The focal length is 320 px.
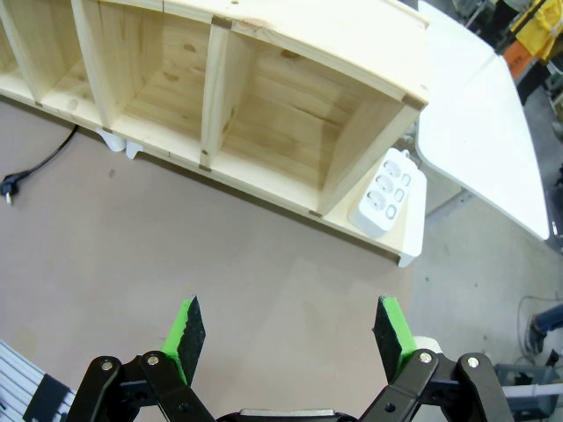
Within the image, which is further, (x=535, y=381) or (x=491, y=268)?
(x=491, y=268)

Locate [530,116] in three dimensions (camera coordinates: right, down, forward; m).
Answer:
(3.108, -1.279, 2.982)

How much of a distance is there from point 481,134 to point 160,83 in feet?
3.077

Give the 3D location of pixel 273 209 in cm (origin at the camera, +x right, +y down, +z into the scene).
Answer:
(-1.6, -1.5, 56.2)

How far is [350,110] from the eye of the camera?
523 mm

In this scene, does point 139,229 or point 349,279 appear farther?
point 349,279

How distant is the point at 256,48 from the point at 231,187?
24.2 centimetres

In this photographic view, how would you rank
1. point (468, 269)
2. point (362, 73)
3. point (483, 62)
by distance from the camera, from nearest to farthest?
1. point (362, 73)
2. point (483, 62)
3. point (468, 269)

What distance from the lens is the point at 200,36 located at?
0.469 metres

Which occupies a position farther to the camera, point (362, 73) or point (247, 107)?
point (247, 107)

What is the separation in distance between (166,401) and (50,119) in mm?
674

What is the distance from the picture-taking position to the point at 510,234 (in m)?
2.030

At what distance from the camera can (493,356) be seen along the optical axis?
1571 mm

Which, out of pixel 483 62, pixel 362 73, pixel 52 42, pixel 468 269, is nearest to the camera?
pixel 362 73

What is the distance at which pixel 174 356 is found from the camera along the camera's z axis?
0.320 feet

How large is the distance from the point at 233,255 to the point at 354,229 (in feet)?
0.675

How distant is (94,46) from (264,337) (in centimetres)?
48.6

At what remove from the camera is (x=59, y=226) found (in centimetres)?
44.6

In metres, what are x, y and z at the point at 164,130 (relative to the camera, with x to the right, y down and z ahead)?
(-0.194, -0.145, 0.487)

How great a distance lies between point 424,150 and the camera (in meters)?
0.746

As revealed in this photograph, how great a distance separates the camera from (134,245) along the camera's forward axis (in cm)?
47.4

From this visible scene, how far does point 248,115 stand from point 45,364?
1.778 feet

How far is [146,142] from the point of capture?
473mm
